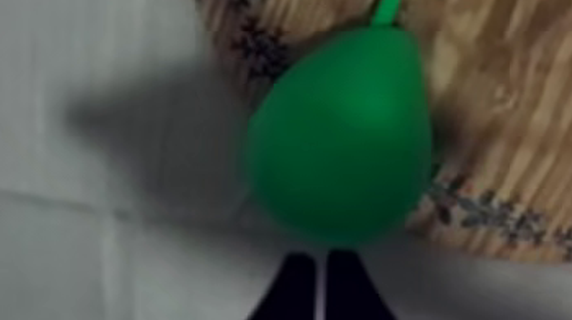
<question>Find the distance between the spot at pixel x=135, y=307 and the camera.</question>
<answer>It's about 12.1 inches away.</answer>
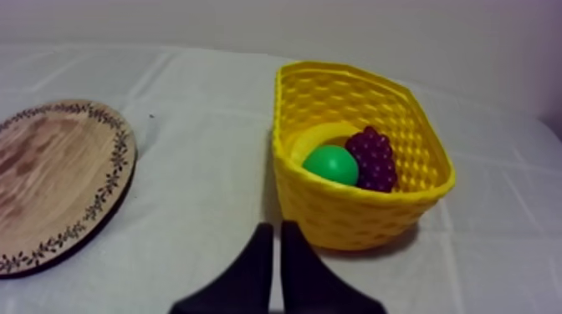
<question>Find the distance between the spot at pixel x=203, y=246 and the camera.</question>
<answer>It's about 12.0 inches away.</answer>
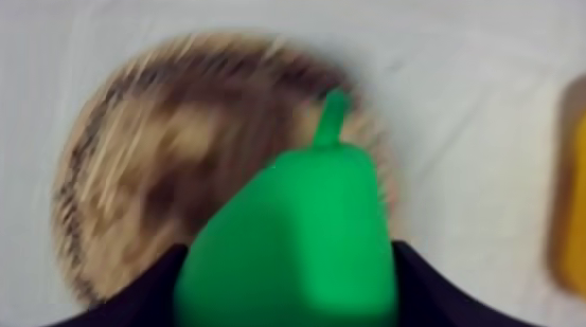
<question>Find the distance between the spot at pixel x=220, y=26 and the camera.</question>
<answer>It's about 13.4 inches away.</answer>
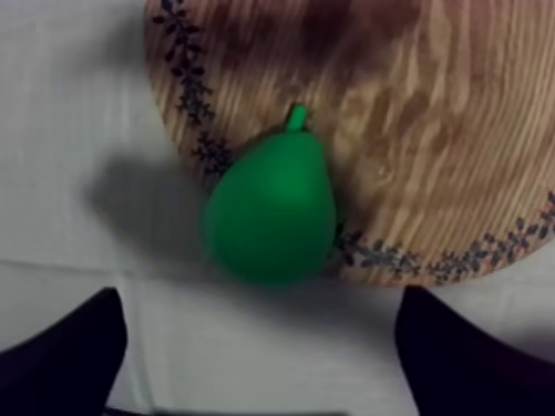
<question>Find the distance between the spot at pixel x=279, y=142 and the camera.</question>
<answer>It's about 8.2 inches away.</answer>
